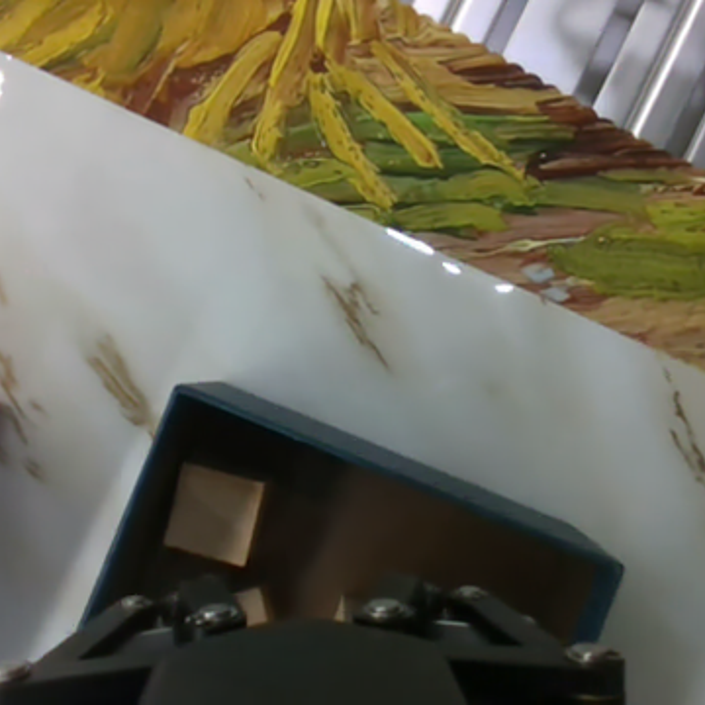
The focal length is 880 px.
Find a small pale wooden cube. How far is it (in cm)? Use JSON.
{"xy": [216, 510], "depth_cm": 31.3}
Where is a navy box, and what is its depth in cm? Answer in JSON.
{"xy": [369, 516], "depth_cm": 33.7}
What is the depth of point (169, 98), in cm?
35.1
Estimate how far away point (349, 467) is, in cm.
33.8
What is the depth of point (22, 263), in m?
0.353
